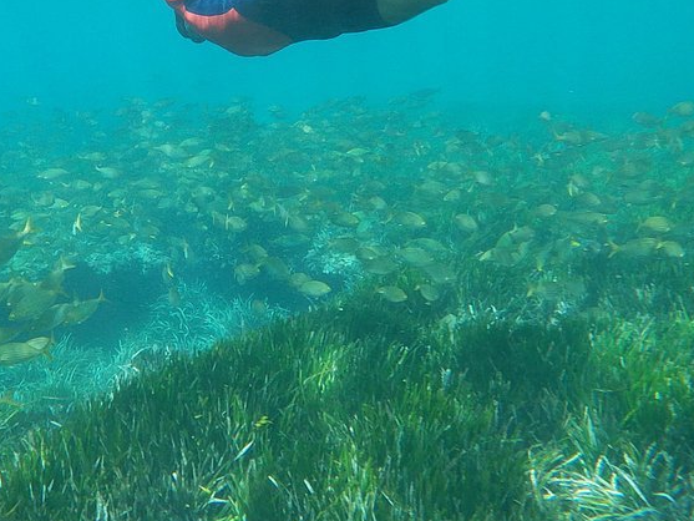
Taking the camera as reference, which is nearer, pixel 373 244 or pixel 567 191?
pixel 373 244

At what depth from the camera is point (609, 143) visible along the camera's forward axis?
14.4 metres

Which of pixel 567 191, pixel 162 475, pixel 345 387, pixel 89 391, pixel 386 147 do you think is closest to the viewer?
pixel 162 475

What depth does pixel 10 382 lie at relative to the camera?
8.95m

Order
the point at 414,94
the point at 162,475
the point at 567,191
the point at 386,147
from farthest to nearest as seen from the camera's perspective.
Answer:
the point at 414,94 → the point at 386,147 → the point at 567,191 → the point at 162,475

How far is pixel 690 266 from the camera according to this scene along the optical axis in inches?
365

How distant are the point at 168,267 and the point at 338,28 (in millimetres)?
5910

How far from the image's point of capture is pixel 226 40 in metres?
5.73

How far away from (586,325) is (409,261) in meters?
2.54

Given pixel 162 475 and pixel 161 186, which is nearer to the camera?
pixel 162 475

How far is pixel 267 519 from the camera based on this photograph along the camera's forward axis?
4319 mm

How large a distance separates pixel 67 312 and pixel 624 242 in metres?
7.88

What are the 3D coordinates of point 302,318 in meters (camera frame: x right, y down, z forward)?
(-0.56, 0.60, 7.49)

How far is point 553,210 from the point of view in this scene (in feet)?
36.6

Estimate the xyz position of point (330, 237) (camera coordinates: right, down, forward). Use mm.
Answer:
(-396, -494, 12521)

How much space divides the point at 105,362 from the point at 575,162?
13448 mm

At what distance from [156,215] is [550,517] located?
33.5 feet

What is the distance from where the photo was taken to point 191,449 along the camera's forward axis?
4894mm

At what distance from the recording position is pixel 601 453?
5067mm

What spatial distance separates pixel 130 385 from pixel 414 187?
9.02 metres

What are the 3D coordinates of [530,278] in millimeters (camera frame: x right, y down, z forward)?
(2315, 141, 9662)

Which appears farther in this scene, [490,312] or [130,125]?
[130,125]

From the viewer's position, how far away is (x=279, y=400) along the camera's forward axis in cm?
556
